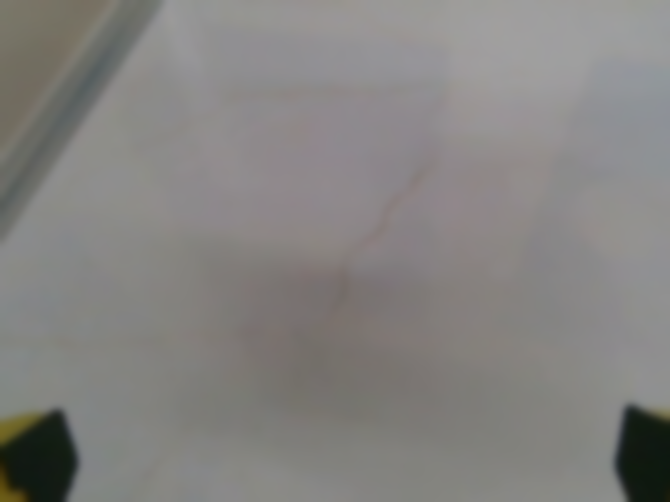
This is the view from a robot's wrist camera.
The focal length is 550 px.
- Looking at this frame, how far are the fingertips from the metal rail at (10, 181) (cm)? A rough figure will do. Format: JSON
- {"estimate_cm": 30}
